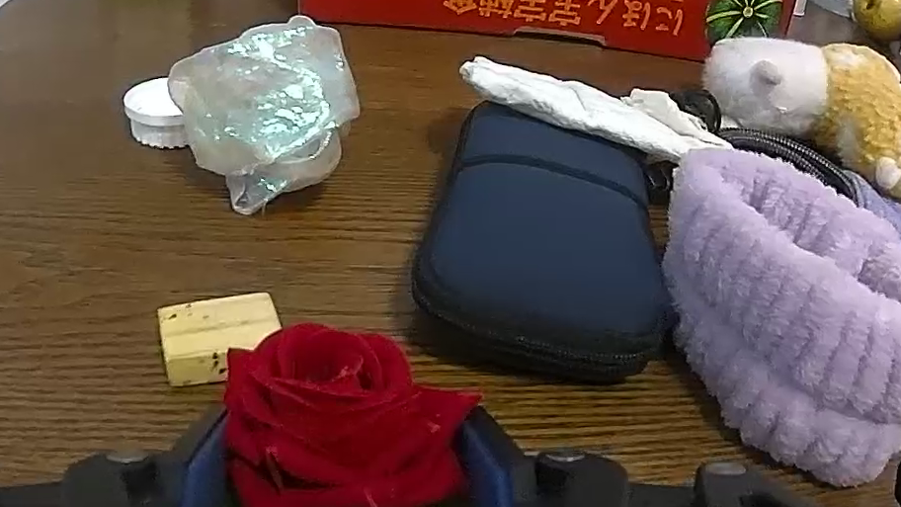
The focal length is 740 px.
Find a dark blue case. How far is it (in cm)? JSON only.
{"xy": [535, 268], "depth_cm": 19.1}
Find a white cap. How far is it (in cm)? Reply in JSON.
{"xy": [140, 99], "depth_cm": 29.0}
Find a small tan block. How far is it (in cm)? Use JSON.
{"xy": [195, 331], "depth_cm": 18.5}
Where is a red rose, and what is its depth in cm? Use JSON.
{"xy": [338, 447], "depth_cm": 12.8}
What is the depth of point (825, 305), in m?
0.146
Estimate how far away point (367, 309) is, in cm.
21.4
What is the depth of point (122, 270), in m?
0.223
